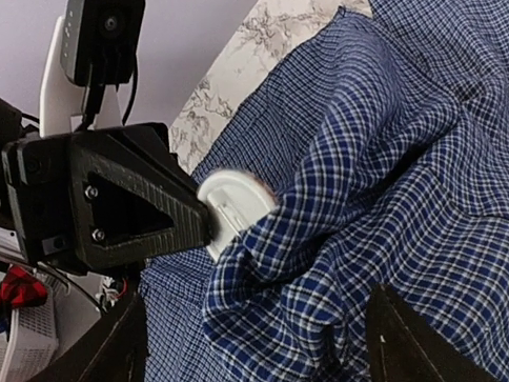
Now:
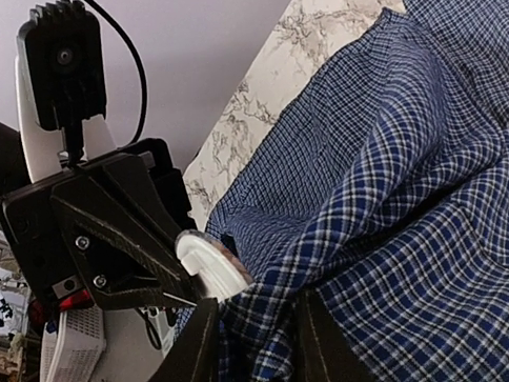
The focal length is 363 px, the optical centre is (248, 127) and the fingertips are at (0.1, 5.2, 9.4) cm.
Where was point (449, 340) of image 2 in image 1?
[434, 280]
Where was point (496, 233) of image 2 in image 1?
[460, 188]
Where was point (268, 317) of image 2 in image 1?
[287, 238]
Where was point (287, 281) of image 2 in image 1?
[302, 205]
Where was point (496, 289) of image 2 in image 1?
[466, 235]
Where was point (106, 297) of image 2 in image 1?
[102, 251]
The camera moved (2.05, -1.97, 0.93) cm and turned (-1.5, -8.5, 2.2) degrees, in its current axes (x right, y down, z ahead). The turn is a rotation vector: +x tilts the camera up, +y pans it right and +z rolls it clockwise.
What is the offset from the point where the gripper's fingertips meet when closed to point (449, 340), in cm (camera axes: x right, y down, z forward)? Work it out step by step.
Same point in image 1: (434, 280)
Lens distortion: too large to triangulate
Depth ≈ 10.1 cm
Right of the camera ≈ 7.2 cm
Down from the camera ≈ 7.7 cm
Offset = (right, down, depth) − fingertips = (7.2, 7.7, 10.1) − (0.1, 5.2, 9.4) = (7.1, 2.5, 0.7) cm
Would the fingertips close on that exact spot? no
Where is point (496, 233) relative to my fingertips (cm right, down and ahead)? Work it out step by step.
Same point in image 1: (460, 188)
Lens distortion: too large to triangulate
Depth ≈ 13.3 cm
Right of the camera ≈ 11.3 cm
Down from the camera ≈ 4.8 cm
Offset = (right, down, depth) − fingertips = (11.3, 4.8, 13.3) − (0.1, 5.2, 9.4) = (11.2, -0.4, 3.9) cm
Would the fingertips close on that exact spot? no
